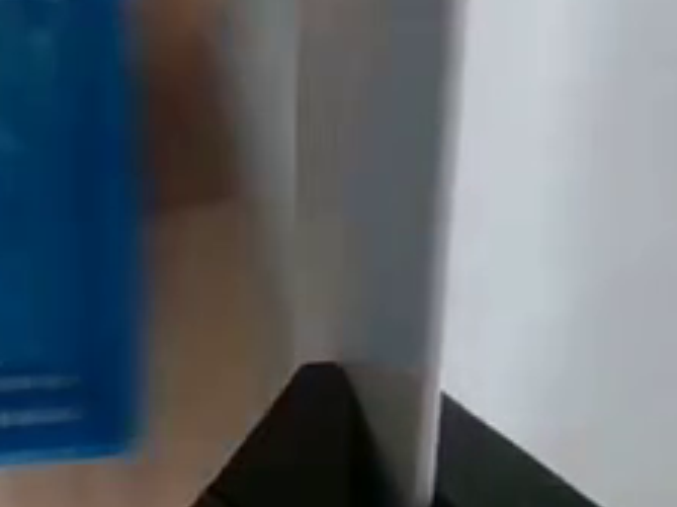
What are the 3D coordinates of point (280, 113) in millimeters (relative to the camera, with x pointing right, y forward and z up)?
(-21, 343, 49)

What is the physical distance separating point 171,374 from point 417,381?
26.7 centimetres

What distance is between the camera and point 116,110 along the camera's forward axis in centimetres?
31.3

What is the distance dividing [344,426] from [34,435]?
0.21 meters

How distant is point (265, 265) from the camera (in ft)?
1.14

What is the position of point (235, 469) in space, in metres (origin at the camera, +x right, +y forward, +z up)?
(-0.008, 0.078, -0.017)

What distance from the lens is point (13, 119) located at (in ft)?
1.03

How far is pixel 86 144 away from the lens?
0.32 meters

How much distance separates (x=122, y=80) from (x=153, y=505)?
0.483 feet

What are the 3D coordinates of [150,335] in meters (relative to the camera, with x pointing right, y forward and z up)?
(-0.066, 0.336, -0.028)

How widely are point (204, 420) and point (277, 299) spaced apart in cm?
5.0

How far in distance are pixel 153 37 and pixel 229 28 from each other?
0.087ft

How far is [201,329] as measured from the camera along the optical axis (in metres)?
0.34

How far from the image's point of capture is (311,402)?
9.4 cm

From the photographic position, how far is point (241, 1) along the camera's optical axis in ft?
1.10

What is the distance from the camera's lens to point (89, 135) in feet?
1.05

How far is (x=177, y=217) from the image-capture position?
13.21 inches

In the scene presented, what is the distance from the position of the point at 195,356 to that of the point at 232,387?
0.02 meters
